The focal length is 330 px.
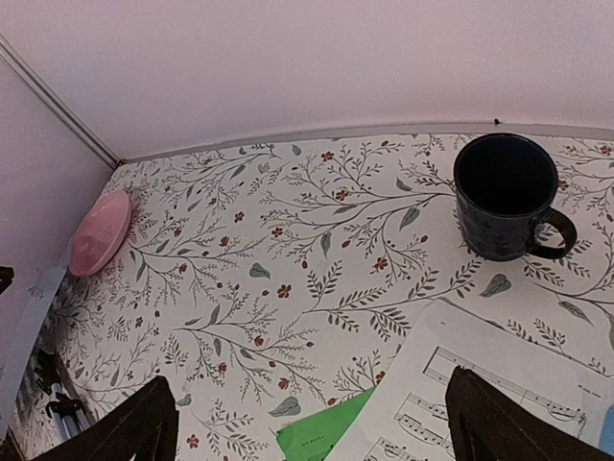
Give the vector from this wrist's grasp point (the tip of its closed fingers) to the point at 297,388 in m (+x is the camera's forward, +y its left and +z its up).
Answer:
(0.192, 0.011, -0.099)

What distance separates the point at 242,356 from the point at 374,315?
5.77 inches

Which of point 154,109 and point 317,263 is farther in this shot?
point 154,109

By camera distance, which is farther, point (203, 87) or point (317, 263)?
point (203, 87)

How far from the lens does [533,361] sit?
0.213m

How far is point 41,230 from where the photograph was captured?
623mm

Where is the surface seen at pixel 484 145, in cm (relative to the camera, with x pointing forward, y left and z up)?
(24.9, -15.3, 7.2)

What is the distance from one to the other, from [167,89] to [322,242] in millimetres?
401

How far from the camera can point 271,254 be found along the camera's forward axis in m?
0.386

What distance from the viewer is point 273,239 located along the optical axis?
39.5 centimetres

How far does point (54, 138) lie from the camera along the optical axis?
630 millimetres

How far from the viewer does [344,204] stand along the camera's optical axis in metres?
0.382

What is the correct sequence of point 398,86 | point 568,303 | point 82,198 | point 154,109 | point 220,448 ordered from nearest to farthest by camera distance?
1. point 568,303
2. point 220,448
3. point 398,86
4. point 154,109
5. point 82,198

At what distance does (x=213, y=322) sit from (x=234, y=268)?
0.072m

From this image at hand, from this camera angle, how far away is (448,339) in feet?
0.840

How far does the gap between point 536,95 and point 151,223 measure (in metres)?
0.618

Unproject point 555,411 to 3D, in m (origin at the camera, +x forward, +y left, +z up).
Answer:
(0.182, -0.200, -0.147)

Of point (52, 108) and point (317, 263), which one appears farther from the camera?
point (52, 108)

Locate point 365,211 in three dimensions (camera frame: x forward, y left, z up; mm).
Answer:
(365, -64, 19)

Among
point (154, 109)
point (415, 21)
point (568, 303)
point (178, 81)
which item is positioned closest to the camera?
point (568, 303)

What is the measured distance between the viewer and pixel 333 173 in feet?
1.364

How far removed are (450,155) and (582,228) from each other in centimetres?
17.6

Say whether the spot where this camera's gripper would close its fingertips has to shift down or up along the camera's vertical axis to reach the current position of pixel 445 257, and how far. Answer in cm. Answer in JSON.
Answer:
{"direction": "up", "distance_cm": 2.4}

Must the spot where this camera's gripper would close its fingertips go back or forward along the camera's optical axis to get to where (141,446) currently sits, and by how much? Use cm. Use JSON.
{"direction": "back", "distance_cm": 2.1}

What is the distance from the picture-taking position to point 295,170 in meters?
0.448

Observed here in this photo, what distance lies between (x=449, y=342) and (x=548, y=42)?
1.096 feet

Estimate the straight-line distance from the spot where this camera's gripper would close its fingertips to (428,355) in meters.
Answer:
0.201
